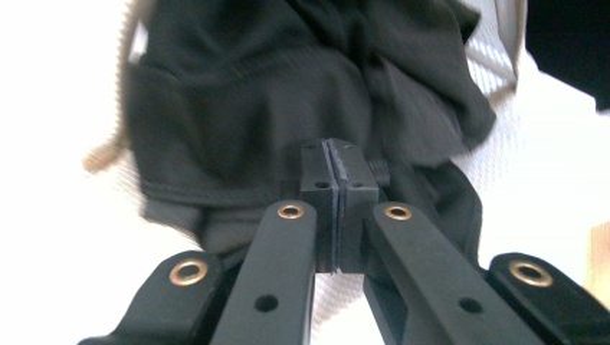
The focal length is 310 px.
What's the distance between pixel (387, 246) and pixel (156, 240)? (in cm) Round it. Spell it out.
Fourteen centimetres.

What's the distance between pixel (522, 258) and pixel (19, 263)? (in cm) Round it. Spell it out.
Twenty-one centimetres.

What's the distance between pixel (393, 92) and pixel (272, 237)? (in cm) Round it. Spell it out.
Fourteen centimetres.

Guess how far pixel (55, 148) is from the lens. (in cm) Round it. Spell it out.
Nineteen centimetres.

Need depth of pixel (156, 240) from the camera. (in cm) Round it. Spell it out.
Sixteen centimetres.

